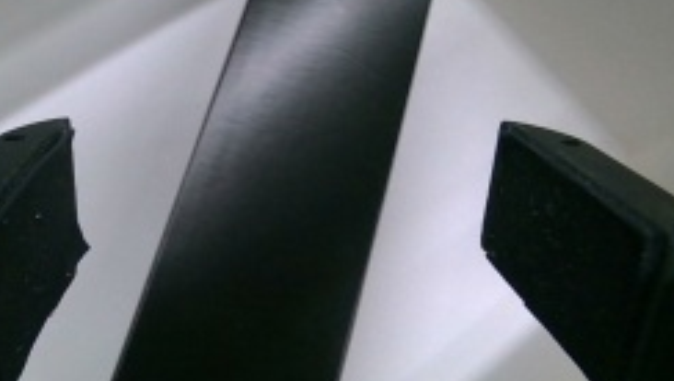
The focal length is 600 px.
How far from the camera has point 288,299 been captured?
0.423 ft

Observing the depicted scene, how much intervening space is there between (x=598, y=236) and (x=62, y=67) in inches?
7.06

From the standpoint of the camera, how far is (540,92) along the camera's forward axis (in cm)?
23.4

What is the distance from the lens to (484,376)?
0.652 feet

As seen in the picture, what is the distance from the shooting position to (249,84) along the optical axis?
139 mm

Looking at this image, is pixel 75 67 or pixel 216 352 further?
pixel 75 67

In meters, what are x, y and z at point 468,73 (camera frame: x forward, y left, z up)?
(0.230, -0.047, 0.044)

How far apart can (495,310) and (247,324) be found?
107 mm

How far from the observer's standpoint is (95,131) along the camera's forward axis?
0.195m

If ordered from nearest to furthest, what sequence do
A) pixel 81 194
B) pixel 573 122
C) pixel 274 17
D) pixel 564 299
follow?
pixel 564 299 → pixel 274 17 → pixel 81 194 → pixel 573 122

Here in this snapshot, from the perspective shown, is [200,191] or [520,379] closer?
[200,191]

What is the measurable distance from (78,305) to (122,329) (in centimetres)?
1.6

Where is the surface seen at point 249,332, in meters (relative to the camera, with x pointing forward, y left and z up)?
(0.126, 0.019, -0.030)

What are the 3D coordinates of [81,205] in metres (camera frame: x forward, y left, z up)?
(0.188, 0.084, -0.005)

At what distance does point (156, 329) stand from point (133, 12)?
0.134 metres

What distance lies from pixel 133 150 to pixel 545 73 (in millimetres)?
153

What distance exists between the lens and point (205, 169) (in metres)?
0.132

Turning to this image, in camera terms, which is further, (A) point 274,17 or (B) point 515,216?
(A) point 274,17

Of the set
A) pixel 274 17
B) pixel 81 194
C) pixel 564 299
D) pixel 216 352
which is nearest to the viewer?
pixel 564 299

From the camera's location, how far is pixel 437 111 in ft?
0.732

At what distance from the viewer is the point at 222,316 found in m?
0.125

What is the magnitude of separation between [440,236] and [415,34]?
0.081 m

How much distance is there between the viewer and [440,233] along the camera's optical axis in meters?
0.210
